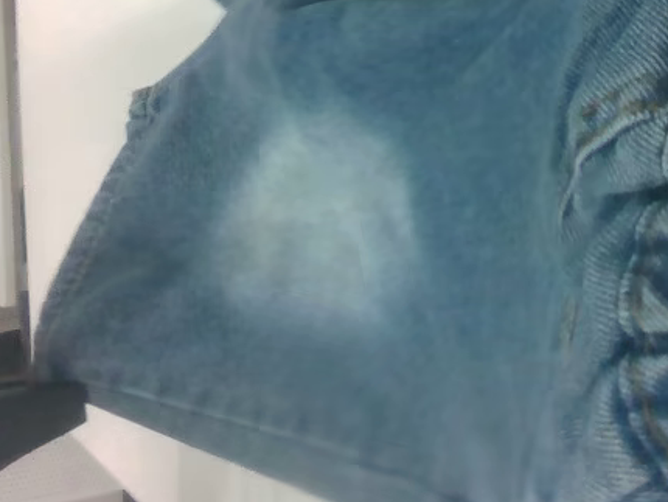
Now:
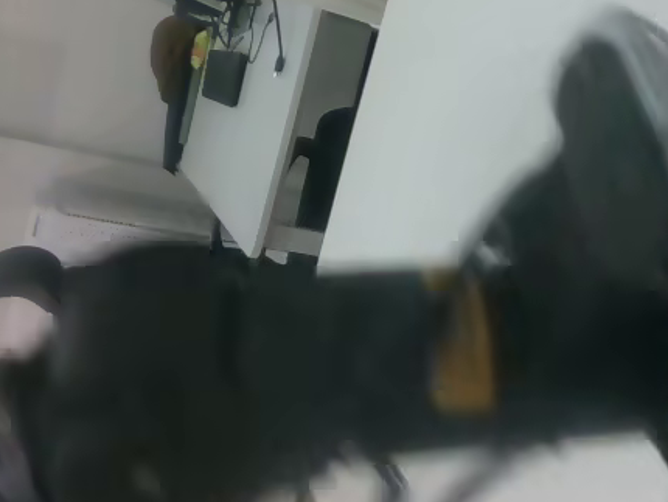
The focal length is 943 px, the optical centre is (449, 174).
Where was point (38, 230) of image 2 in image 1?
out of view
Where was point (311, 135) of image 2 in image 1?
hidden
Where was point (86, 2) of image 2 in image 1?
out of view
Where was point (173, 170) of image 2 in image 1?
out of view
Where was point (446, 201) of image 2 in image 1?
[97, 42]
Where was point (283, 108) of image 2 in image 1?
out of view
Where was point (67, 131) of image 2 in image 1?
out of view
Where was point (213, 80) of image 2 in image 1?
out of view
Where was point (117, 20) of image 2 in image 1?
out of view
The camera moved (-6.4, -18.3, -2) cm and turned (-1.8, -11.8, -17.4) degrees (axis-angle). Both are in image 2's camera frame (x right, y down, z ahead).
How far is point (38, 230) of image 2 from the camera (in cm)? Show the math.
Same point in image 1: out of view, so can't triangulate
Depth ≈ 337.3 cm
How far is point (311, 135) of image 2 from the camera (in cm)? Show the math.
Same point in image 1: hidden, so can't triangulate
Depth ≈ 251.8 cm
